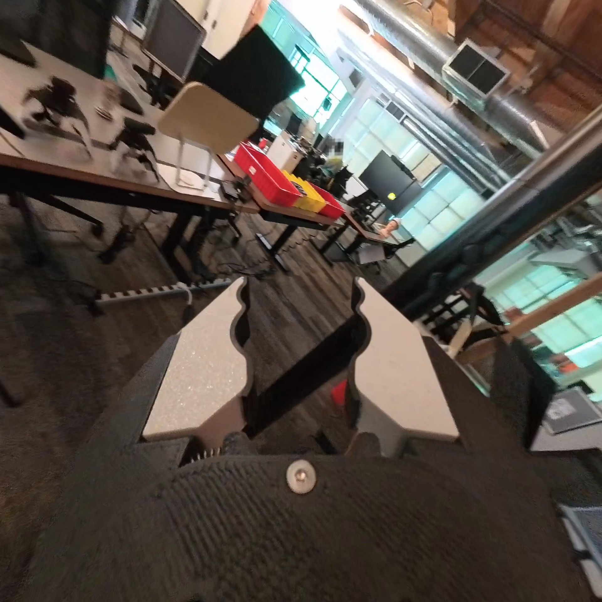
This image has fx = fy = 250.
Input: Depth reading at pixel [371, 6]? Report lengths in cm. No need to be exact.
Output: 356 cm
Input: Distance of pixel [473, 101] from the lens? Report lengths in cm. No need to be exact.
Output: 313 cm
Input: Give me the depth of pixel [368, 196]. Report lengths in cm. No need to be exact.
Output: 432 cm
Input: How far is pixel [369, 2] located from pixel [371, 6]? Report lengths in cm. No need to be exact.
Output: 6 cm
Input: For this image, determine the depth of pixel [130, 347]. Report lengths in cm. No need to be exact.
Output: 122 cm
